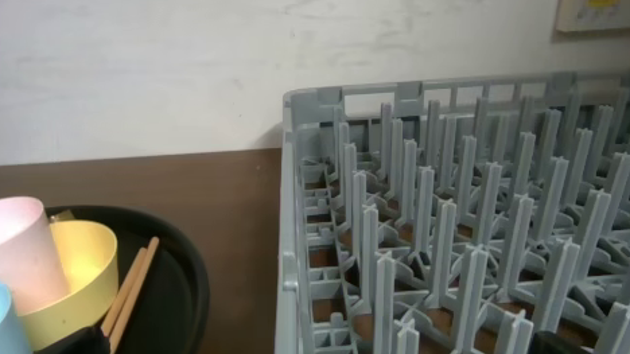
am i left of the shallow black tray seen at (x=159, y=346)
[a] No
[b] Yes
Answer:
[a]
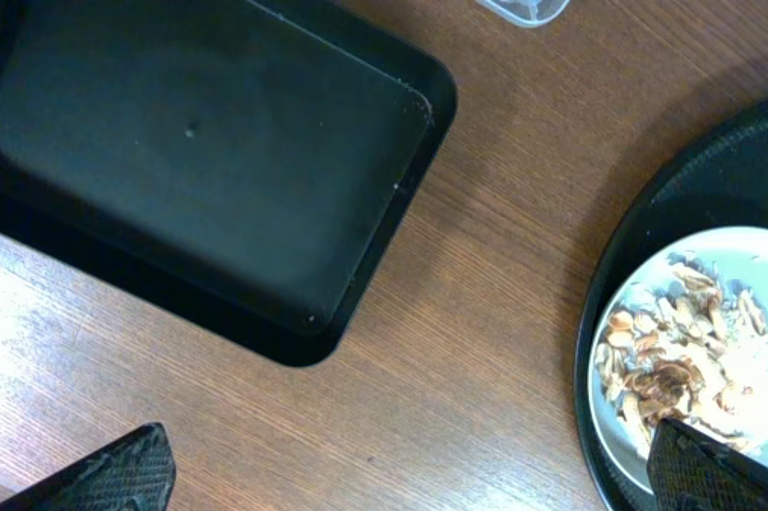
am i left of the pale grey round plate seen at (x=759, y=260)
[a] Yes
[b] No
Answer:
[a]
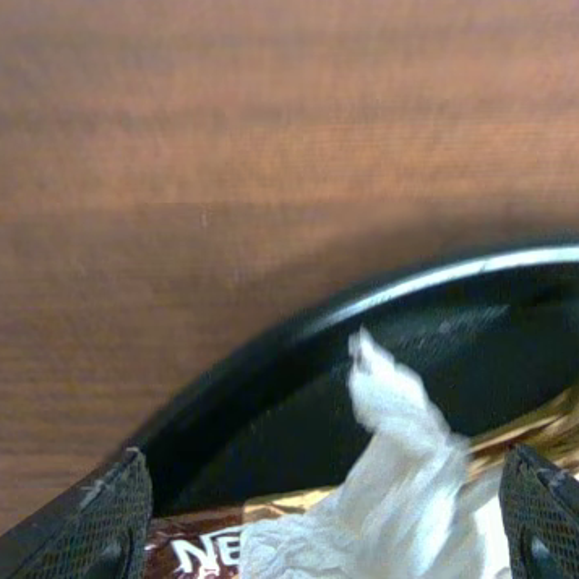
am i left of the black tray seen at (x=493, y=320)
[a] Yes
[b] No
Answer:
[a]
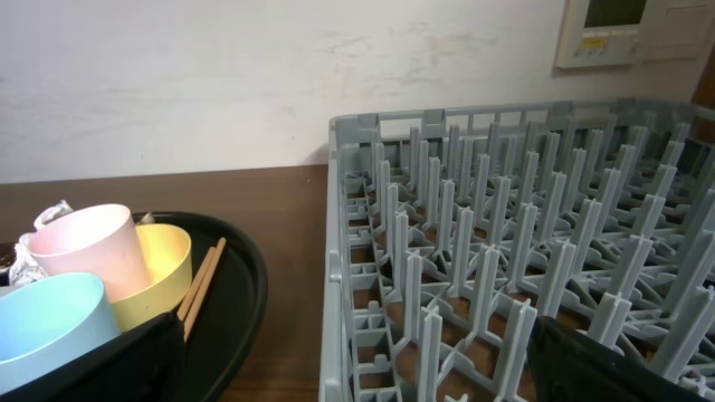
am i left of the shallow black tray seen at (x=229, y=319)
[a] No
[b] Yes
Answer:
[a]
